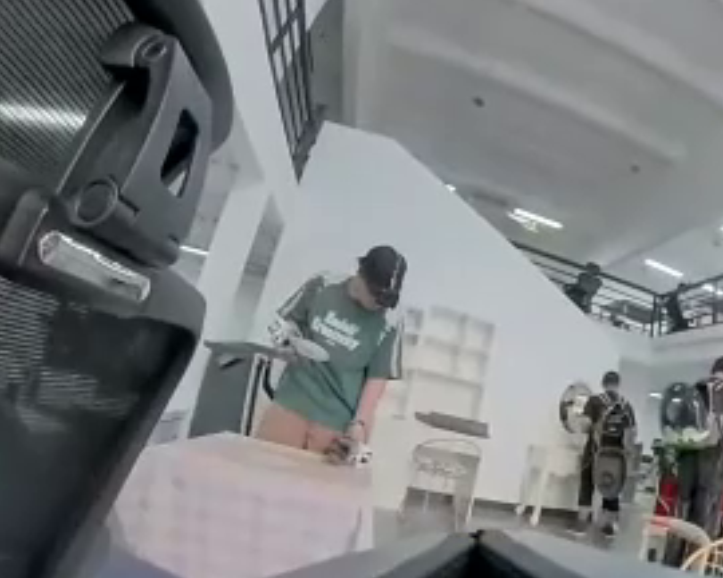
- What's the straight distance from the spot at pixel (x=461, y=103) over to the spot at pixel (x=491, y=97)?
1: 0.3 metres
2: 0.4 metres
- 2
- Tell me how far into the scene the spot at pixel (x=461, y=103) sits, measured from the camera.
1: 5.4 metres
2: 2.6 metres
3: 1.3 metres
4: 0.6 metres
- 1
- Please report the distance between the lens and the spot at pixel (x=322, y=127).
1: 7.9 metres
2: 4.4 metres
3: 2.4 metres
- 2
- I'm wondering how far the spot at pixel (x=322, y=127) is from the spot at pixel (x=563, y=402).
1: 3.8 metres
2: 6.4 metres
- 1
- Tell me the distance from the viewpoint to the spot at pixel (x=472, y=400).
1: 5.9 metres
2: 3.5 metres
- 2
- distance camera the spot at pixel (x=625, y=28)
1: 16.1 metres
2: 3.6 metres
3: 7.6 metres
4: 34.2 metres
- 2
